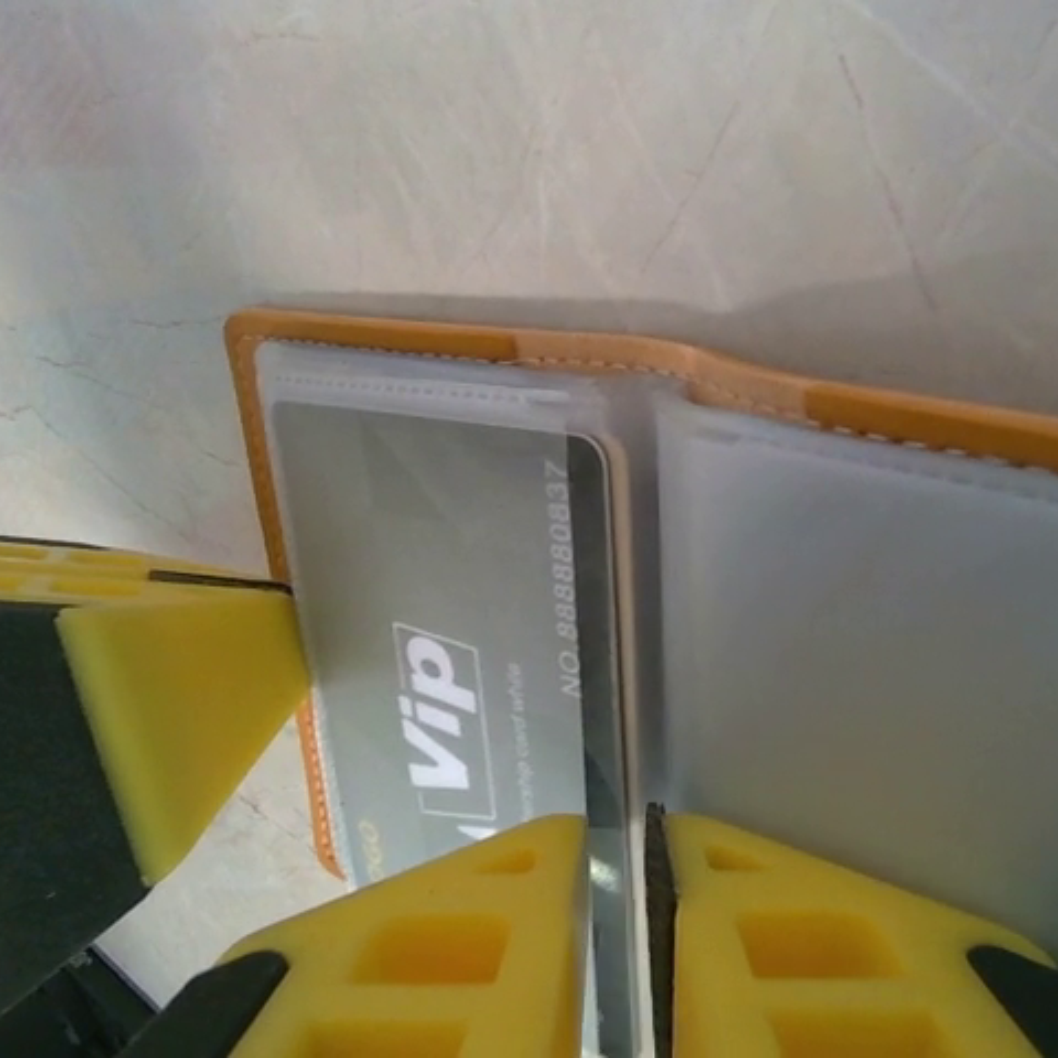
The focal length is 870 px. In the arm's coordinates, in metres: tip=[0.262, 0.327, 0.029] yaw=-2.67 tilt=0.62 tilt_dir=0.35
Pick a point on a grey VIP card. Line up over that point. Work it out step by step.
Grey VIP card: pixel (463, 640)
Where the gripper would land: (620, 858)
Offset right in the image ≈ -0.020 m
Offset up in the image ≈ 0.020 m
Image right, in the arm's axes = (cos(yaw), sin(yaw)) = (cos(-2.67), sin(-2.67)) = (-0.891, -0.454)
Image up, in the arm's axes = (-sin(yaw), cos(yaw)) = (0.454, -0.891)
Move = offset right × image right + offset up × image up = -0.020 × (-0.891, -0.454) + 0.020 × (0.454, -0.891) = (0.027, -0.009) m
Target = tip + move = (0.262, 0.327) + (0.027, -0.009) = (0.289, 0.318) m
Distance to move = √(0.027² + (-0.009)²) = 0.028 m
Lined up to begin with (within 0.02 m)? 0.028 ≥ 0.02, so no
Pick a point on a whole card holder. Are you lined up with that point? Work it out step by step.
Whole card holder: pixel (970, 430)
Where the gripper would land: (620, 858)
Offset right in the image ≈ 0.026 m
Offset up in the image ≈ 0.047 m
Image right, in the arm's axes = (cos(yaw), sin(yaw)) = (cos(-2.67), sin(-2.67)) = (-0.891, -0.454)
Image up, in the arm's axes = (-sin(yaw), cos(yaw)) = (0.454, -0.891)
Move = offset right × image right + offset up × image up = 0.026 × (-0.891, -0.454) + 0.047 × (0.454, -0.891) = (-0.002, -0.054) m
Target = tip + move = (0.262, 0.327) + (-0.002, -0.054) = (0.260, 0.273) m
Distance to move = √((-0.002)² + (-0.054)²) = 0.054 m
Lined up (within 0.02 m)? 0.054 ≥ 0.02, so no
